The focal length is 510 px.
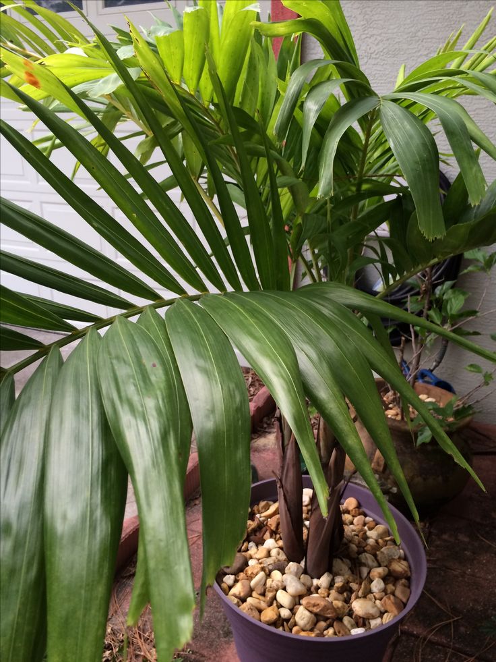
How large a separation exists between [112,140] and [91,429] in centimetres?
33

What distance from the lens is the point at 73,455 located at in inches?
15.0

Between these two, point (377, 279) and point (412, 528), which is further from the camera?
point (377, 279)

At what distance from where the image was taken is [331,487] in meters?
0.91

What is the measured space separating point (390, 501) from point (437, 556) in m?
0.18

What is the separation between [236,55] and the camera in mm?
727

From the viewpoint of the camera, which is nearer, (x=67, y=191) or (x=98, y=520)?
(x=98, y=520)

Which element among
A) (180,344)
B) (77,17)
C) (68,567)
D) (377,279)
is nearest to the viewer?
(68,567)

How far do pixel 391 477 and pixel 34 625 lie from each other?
1149mm

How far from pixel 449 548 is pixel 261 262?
1.09 m

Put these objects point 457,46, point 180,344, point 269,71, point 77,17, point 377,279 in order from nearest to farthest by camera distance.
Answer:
1. point 180,344
2. point 269,71
3. point 457,46
4. point 377,279
5. point 77,17

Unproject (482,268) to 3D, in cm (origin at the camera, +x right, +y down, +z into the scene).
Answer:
(61, -16, 132)

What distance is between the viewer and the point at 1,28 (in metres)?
0.90

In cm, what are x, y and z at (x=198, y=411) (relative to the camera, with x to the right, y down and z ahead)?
(-4, 6, 40)

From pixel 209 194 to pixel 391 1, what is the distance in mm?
1247

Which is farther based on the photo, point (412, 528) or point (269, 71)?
point (412, 528)

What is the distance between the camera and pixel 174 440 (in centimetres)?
39

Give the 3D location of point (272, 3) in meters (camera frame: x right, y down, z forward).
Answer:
(0.09, -1.18, 1.82)

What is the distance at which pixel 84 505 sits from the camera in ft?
1.19

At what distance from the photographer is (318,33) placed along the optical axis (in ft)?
2.25

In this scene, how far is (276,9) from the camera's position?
179cm

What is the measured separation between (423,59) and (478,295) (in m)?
0.82

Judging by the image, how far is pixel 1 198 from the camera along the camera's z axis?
0.46m
